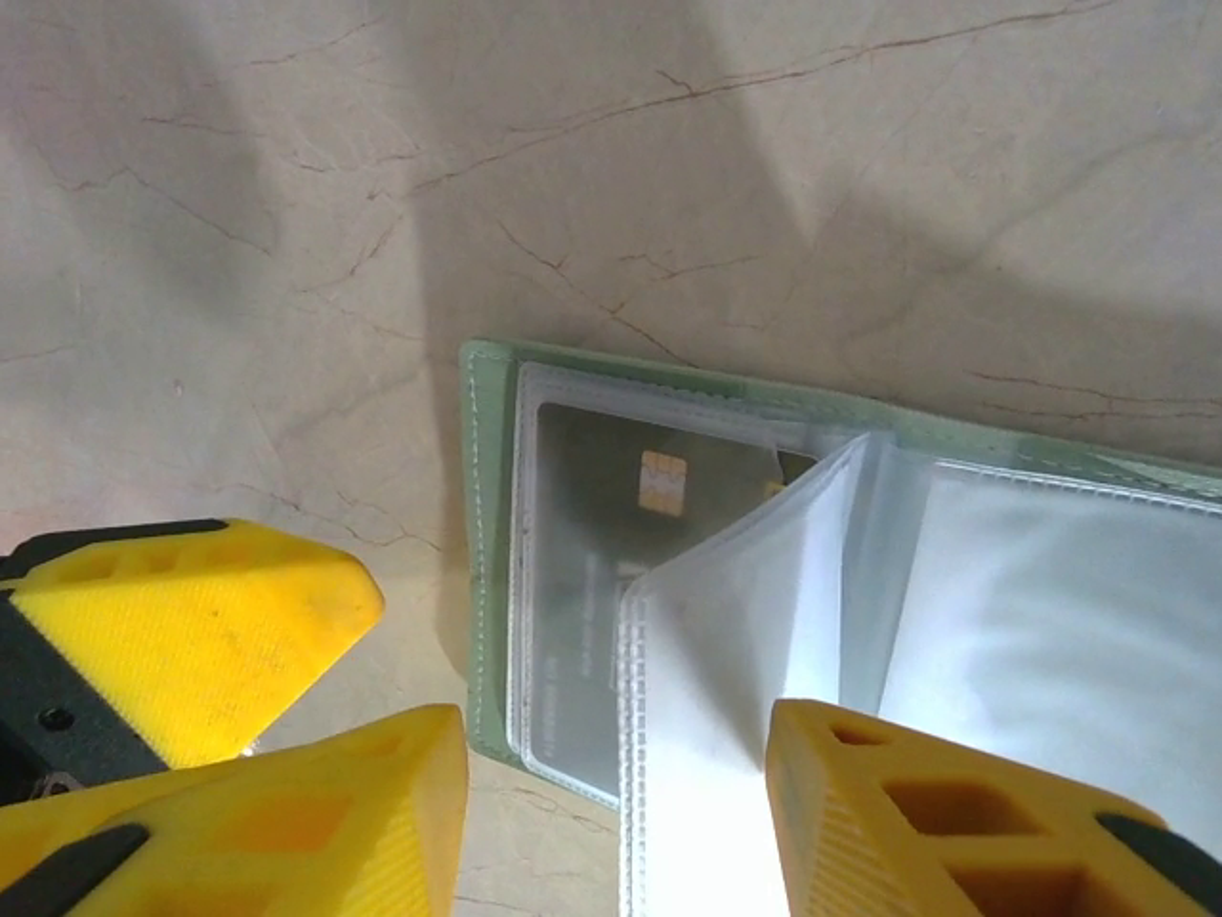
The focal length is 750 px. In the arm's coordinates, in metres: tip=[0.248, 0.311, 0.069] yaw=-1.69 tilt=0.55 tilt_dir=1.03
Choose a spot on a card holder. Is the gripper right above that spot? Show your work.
Card holder: at (489, 574)
Where the gripper would land: (615, 742)
Error right in the picture ≈ -0.059 m
Error up in the picture ≈ -0.007 m, ignoring height (the point only appears above the landing spot because of the viewpoint)
Picture right, in the arm's axes = (cos(yaw), sin(yaw)) = (cos(-1.69), sin(-1.69)) = (-0.119, -0.993)
Picture up, in the arm's axes = (-sin(yaw), cos(yaw)) = (0.993, -0.119)
Move = error right × picture right + error up × picture up = -0.059 × (-0.119, -0.993) + (-0.007) × (0.993, -0.119) = (0.000, 0.059) m
Target = tip + move = (0.248, 0.311) + (0.000, 0.059) = (0.248, 0.370) m
Distance to move = √(0.000² + 0.059²) = 0.059 m
Lined up (within 0.02 m)? 0.059 ≥ 0.02, so no
